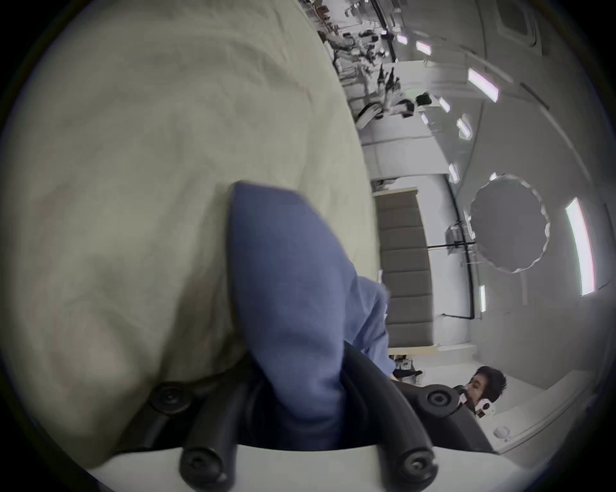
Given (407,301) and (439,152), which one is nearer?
(407,301)

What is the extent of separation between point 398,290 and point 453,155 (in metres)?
2.90

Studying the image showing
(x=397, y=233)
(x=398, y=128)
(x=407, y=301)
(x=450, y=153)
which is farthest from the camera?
(x=398, y=128)

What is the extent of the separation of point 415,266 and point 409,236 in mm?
220

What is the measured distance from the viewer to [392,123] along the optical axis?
10.134 feet

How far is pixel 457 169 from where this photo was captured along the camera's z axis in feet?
6.89

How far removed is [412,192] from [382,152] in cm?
225.4

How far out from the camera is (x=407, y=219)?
118.5 cm

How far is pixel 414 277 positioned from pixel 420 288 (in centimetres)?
8.2

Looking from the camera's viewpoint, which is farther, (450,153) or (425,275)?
(450,153)

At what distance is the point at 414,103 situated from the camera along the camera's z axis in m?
1.63

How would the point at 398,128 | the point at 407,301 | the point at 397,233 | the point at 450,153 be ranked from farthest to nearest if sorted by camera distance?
the point at 398,128 → the point at 450,153 → the point at 397,233 → the point at 407,301

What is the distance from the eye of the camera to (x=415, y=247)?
107.9 cm

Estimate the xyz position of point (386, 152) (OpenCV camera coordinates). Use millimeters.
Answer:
(1449, -1751, 2906)

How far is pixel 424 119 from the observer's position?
2716 mm

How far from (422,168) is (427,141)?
776 millimetres

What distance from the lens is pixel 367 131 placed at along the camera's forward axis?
3340 mm

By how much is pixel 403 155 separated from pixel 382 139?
2.202ft

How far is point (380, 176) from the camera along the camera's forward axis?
2.78 metres

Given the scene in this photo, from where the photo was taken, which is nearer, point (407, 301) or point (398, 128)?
point (407, 301)

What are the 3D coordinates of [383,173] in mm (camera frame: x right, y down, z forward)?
(1280, -1246, 2774)

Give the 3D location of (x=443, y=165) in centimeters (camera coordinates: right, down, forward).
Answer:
(220.3, -132.7, 224.8)

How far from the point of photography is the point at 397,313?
982 mm
